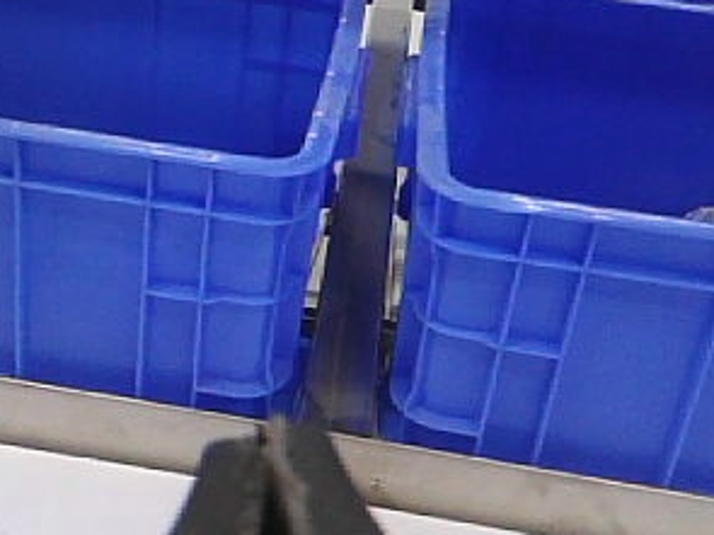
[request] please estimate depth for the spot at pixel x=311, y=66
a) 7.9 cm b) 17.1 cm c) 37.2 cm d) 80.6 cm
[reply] d) 80.6 cm
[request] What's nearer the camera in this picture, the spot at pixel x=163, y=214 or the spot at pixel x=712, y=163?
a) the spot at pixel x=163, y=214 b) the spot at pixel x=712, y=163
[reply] a) the spot at pixel x=163, y=214
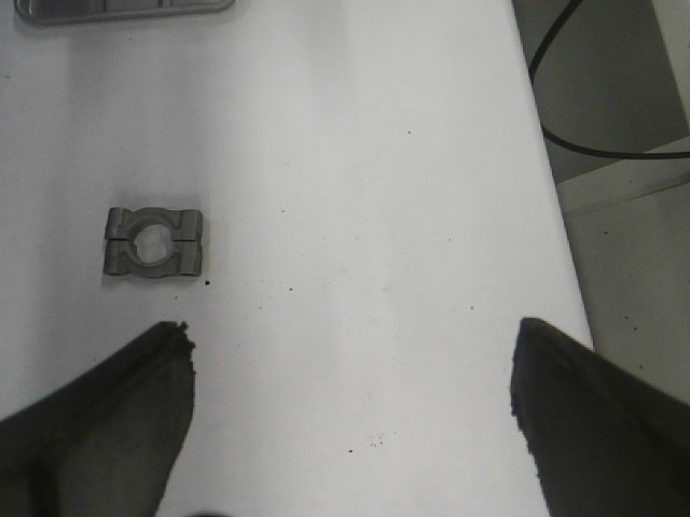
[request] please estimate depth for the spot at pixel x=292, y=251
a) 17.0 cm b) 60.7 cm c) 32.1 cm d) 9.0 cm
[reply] c) 32.1 cm
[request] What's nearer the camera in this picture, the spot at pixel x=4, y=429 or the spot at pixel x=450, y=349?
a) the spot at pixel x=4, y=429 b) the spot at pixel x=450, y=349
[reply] a) the spot at pixel x=4, y=429
